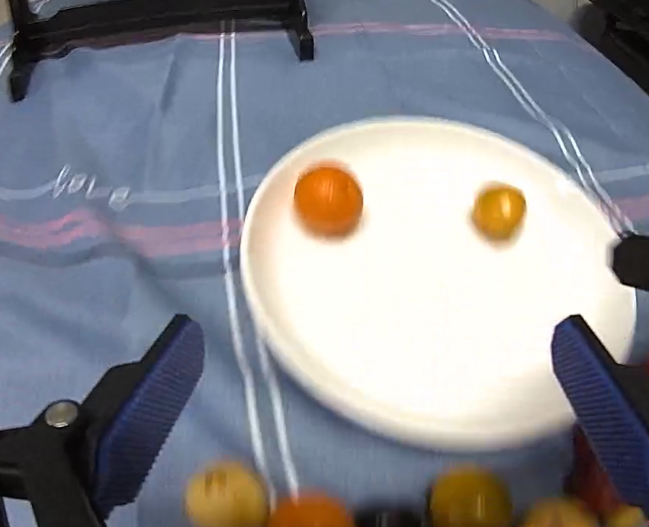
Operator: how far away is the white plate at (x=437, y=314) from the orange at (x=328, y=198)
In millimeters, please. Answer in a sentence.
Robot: The real-world distance between the orange at (x=328, y=198) and the white plate at (x=437, y=314) is approximately 98mm.
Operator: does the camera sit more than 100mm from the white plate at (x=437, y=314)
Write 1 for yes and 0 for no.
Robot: 1
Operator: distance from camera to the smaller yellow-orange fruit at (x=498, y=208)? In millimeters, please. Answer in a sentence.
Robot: The smaller yellow-orange fruit at (x=498, y=208) has a depth from the camera of 294mm.
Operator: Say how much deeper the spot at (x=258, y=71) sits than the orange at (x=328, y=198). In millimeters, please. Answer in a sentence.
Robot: Relative to the camera, the spot at (x=258, y=71) is deeper than the orange at (x=328, y=198) by 173mm.
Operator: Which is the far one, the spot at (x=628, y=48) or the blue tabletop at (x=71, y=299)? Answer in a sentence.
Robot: Seen from the camera, of the spot at (x=628, y=48) and the blue tabletop at (x=71, y=299) the further one is the spot at (x=628, y=48).
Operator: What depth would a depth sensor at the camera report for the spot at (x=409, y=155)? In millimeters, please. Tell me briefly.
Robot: The spot at (x=409, y=155) appears at a camera distance of 353mm.
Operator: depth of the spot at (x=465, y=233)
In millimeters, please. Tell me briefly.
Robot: The spot at (x=465, y=233) lies at roughly 320mm from the camera.
